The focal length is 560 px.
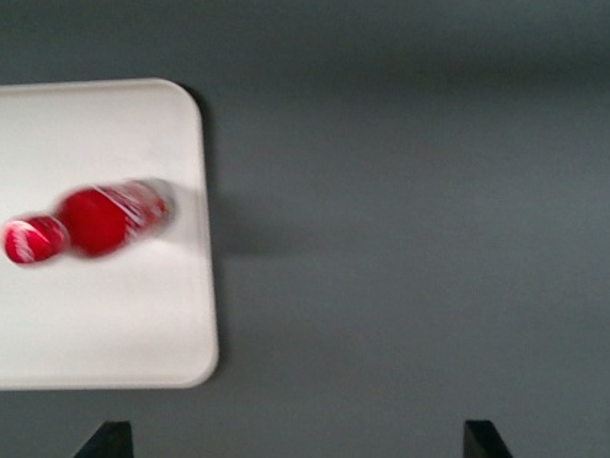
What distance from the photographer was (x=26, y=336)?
510 millimetres

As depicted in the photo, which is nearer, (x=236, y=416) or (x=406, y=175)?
(x=406, y=175)

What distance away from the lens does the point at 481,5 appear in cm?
45.0

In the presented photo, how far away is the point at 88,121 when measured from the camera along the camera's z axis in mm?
482

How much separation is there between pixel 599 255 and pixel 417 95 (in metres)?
0.208

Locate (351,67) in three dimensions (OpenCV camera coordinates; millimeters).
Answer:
(39, -133, 462)

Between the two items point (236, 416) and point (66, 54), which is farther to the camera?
point (236, 416)

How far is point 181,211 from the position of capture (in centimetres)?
48.5

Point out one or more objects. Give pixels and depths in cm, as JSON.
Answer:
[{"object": "coke bottle", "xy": [96, 223], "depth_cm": 34.9}, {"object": "tray", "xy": [16, 324], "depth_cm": 50.9}]

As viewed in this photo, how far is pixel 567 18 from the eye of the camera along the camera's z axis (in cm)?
44.6

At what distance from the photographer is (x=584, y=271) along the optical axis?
1.545 feet

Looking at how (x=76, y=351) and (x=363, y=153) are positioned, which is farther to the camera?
(x=76, y=351)

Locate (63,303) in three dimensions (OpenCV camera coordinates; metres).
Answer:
(-0.214, 0.066, 0.503)

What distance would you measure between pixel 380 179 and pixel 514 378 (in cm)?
21.4

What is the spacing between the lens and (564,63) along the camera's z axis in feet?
1.479

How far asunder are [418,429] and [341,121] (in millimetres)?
282

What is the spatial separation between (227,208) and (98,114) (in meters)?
0.134

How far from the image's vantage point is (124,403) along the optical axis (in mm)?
513
